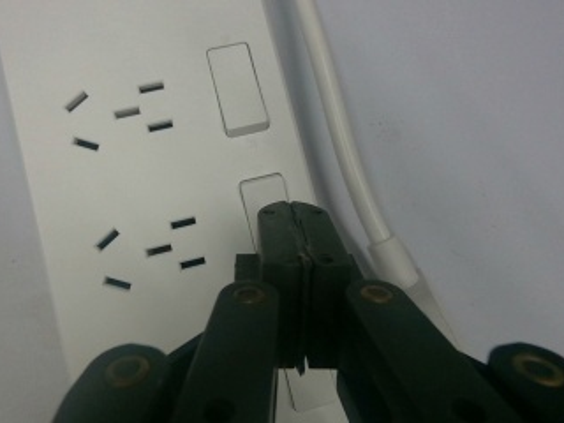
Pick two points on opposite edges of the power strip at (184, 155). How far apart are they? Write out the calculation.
Real size ≈ 8.3 cm
Edge pixels: (31, 189), (296, 132)
Size in the image = sqrt((296 - 31)^2 + (189 - 132)^2) = 271 px
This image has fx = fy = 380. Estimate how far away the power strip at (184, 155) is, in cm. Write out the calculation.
Depth = focal length * real size / size in the image = 380 * 8.3 / 271 = 11.6 cm
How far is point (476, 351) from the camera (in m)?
0.15
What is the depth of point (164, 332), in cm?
11.5
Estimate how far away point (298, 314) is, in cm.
7.8
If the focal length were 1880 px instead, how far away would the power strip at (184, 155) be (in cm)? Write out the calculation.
Depth = focal length * real size / size in the image = 1880 * 8.3 / 271 = 57.6 cm
